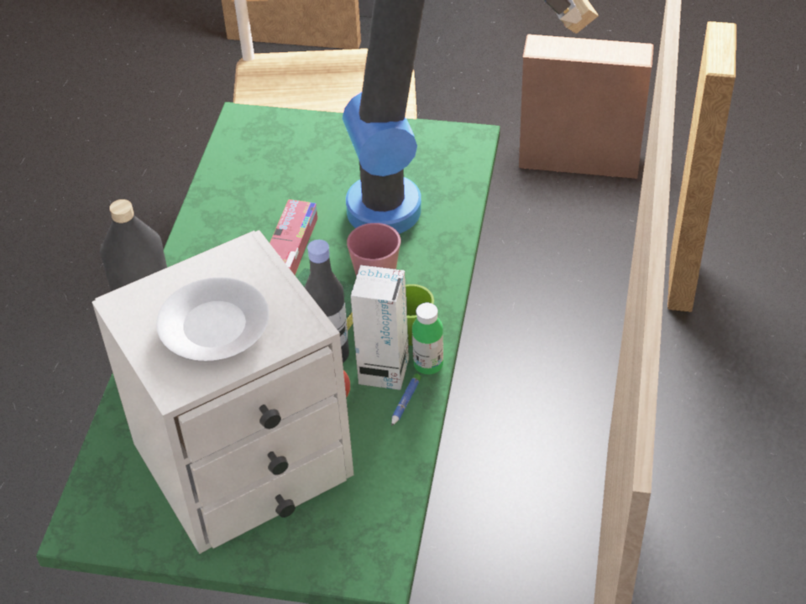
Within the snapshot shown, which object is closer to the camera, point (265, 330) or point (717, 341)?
point (265, 330)

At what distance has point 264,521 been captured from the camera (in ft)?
6.092

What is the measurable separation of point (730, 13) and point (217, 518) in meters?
2.965

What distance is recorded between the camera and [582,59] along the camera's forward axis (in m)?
3.433

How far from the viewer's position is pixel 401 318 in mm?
1954

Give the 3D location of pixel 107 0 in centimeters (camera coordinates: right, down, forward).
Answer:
(-95.8, -97.7, 435.5)

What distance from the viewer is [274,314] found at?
1.726 meters

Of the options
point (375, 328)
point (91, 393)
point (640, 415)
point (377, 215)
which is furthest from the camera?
point (91, 393)

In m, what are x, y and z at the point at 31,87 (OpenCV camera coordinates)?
(-1.120, -0.647, 4.055)

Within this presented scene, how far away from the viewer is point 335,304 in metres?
1.967

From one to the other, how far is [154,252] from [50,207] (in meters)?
1.893

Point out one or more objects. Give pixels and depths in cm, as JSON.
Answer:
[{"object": "plate", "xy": [212, 319], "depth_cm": 171.8}, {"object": "marker", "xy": [405, 398], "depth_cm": 200.1}]

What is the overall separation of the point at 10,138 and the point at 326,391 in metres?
2.459

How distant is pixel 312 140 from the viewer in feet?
7.971

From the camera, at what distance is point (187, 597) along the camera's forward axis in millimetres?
2843

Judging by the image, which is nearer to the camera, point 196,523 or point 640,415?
point 640,415

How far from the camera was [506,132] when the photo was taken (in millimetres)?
3841

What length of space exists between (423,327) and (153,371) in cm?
46.5
